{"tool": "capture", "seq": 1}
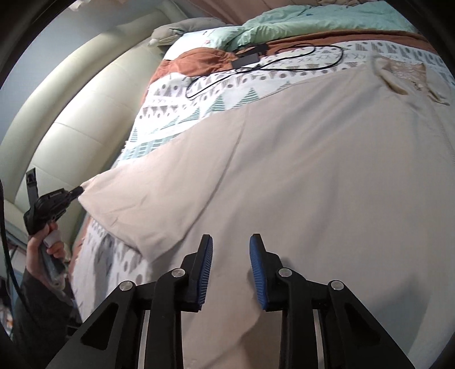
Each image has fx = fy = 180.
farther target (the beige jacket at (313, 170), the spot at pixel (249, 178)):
The spot at pixel (249, 178)
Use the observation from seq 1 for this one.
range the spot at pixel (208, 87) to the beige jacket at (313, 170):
43 centimeters
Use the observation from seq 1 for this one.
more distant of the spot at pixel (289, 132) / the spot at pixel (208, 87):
The spot at pixel (208, 87)
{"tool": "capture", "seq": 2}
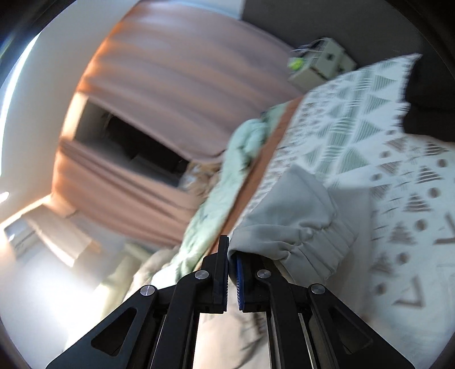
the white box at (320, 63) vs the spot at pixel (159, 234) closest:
The white box at (320, 63)
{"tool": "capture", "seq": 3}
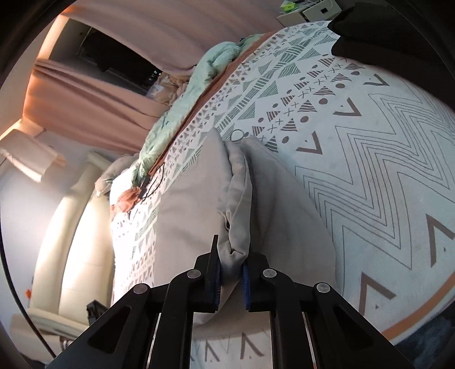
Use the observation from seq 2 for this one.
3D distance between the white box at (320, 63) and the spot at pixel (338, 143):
93 centimeters
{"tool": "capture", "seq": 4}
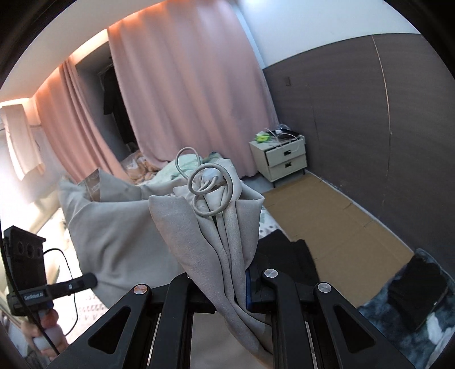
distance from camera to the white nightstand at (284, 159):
151 centimeters
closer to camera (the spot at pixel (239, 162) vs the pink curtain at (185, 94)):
The pink curtain at (185, 94)
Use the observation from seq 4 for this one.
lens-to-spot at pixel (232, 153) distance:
172 centimeters
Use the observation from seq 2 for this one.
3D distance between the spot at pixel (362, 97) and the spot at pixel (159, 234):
178 centimeters
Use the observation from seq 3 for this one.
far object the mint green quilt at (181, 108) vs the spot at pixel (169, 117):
The spot at pixel (169, 117)
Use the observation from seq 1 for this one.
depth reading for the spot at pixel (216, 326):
13 centimeters
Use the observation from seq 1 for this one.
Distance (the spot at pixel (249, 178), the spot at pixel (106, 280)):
34 centimeters
